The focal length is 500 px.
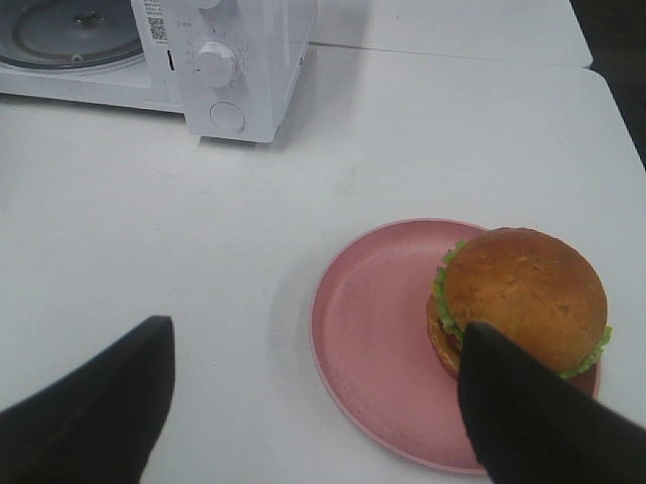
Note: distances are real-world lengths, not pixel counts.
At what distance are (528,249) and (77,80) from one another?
0.47 m

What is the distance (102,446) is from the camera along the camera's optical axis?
80 millimetres

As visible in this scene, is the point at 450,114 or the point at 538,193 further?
the point at 450,114

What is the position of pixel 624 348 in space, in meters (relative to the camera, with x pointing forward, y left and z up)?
(0.396, -0.234, -0.097)

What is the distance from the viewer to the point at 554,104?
613 mm

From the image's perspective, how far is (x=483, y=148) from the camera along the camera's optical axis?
1.826ft

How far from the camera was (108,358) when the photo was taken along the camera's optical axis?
92 mm

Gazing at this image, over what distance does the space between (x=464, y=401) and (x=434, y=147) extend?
0.47 meters

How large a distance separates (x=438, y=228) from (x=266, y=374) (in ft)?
0.64

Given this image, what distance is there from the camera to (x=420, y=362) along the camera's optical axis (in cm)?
38.1

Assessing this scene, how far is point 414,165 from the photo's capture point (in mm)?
536

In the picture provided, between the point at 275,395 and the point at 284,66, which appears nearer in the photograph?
the point at 275,395

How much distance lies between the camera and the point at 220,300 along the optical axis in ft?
1.38

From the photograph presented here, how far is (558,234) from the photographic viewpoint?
1.557 ft

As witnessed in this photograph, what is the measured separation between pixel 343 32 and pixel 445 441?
22.29 inches

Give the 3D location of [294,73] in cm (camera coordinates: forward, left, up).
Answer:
(59.2, 3.4, 17.6)

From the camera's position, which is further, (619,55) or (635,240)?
(619,55)

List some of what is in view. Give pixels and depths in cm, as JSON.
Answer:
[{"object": "burger", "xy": [525, 304], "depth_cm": 31.2}, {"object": "pink plate", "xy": [373, 334], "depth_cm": 39.6}]
